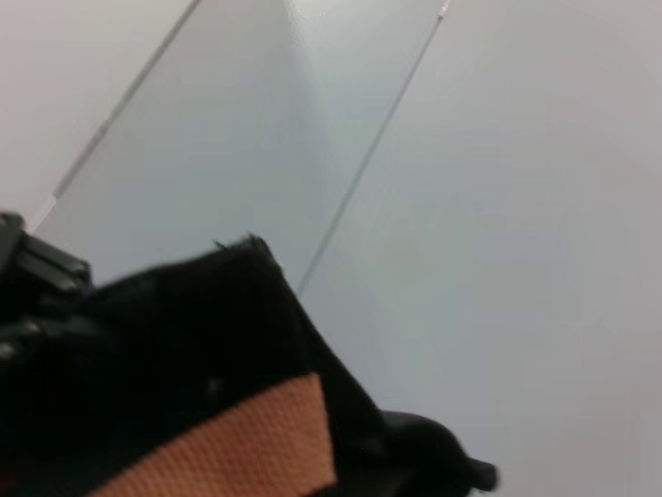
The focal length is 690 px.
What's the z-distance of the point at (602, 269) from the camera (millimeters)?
Somewhere near 641 mm.
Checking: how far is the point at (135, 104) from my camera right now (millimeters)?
1007 mm.
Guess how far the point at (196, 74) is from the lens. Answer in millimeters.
Approximately 993 mm.
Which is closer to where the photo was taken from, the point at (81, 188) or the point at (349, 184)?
The point at (349, 184) is closer.
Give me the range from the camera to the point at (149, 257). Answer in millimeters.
Maybe 852 mm.
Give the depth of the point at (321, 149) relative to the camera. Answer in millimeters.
That's 842 mm.
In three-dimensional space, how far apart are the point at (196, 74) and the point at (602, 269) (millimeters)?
Around 627 mm, point to point.
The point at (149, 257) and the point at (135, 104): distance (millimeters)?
roughly 275 mm
